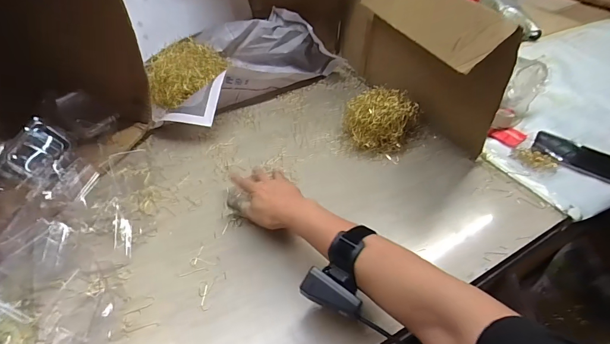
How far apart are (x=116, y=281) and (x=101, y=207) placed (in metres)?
0.144

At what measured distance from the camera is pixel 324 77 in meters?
0.892

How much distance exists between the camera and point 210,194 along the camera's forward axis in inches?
22.63

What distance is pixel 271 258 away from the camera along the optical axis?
481 mm

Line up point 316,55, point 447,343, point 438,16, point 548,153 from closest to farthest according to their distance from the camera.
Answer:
point 447,343 < point 438,16 < point 548,153 < point 316,55

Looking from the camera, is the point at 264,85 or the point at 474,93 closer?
the point at 474,93

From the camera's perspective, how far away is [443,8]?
0.577m

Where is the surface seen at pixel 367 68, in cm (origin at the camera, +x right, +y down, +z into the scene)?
(16.5, -27.4, 89.1)

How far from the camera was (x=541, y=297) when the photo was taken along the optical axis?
3.827ft

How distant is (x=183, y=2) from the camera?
2.811 feet

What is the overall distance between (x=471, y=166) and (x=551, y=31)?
1.056 metres

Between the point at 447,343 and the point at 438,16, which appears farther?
the point at 438,16

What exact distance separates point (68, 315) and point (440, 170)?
24.98 inches

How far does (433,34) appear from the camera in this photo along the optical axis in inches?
22.83

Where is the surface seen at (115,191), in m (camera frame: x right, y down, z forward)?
(-0.319, 0.033, 0.566)

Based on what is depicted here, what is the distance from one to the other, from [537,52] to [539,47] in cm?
2.7

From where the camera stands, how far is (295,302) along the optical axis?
424 mm

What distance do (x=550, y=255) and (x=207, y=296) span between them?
1195 mm

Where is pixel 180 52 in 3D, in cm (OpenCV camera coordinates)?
(-30.5, -29.1, 82.1)

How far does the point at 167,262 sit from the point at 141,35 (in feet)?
2.047

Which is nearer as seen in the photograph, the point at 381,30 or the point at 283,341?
the point at 283,341

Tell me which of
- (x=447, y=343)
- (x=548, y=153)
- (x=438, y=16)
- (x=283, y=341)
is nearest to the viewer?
(x=447, y=343)

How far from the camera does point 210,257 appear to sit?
1.594ft
